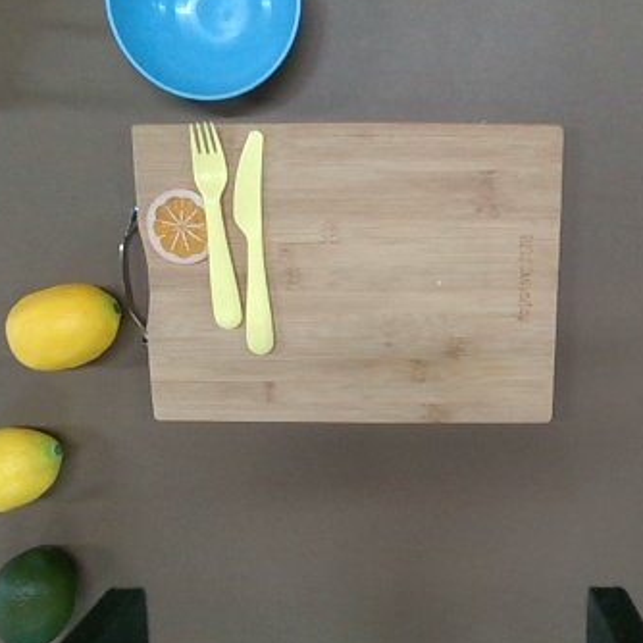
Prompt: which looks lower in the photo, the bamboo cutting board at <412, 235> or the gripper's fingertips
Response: The gripper's fingertips

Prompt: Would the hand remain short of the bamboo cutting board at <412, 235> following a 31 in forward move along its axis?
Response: No

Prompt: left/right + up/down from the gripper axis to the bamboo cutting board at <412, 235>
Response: Right 0.3 in, up 3.6 in

